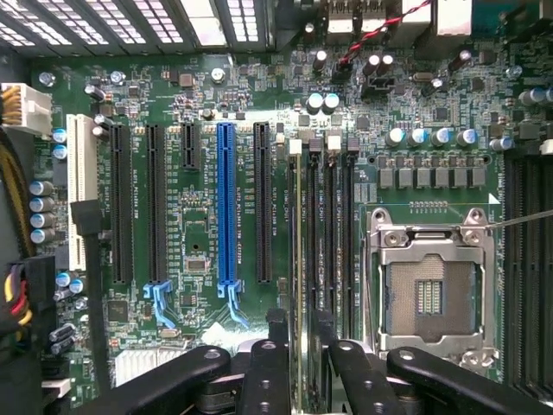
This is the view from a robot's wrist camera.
Input: Depth estimate for the spot at (365,56), please. In centimetres, please.
Output: 19.4
Input: The ram at (299,233) is how far from the camera? In centimetres, please.
Output: 19.2
Input: Give the depth of the spot at (519,49) relative to the camera. In centimetres, please.
Output: 19.4
Input: From the camera, how far is the spot at (208,157)? In centimetres, please.
Output: 19.7
Input: For this image, determine the depth of the spot at (193,372). In centimetres, please.
Output: 9.0
Input: Would the spot at (473,162) be more than 10cm from the camera in this shot?
Output: Yep
Input: In this picture, how far from the camera is the spot at (124,80)? In centimetres, please.
Output: 19.7
